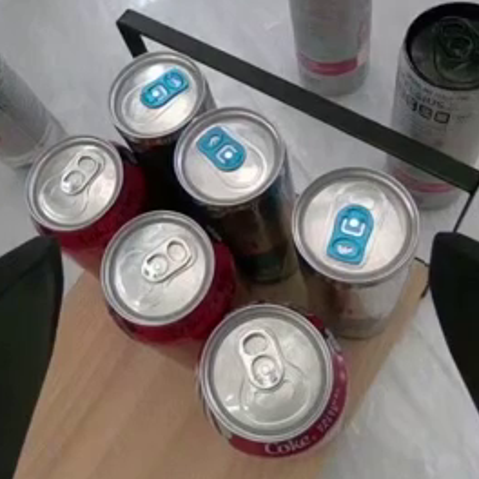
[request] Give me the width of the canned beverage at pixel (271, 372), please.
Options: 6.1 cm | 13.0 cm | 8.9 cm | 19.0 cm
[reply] 6.1 cm
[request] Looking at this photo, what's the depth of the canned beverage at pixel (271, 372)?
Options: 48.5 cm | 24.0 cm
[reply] 24.0 cm
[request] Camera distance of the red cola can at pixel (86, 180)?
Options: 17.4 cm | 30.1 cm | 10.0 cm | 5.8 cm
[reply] 30.1 cm
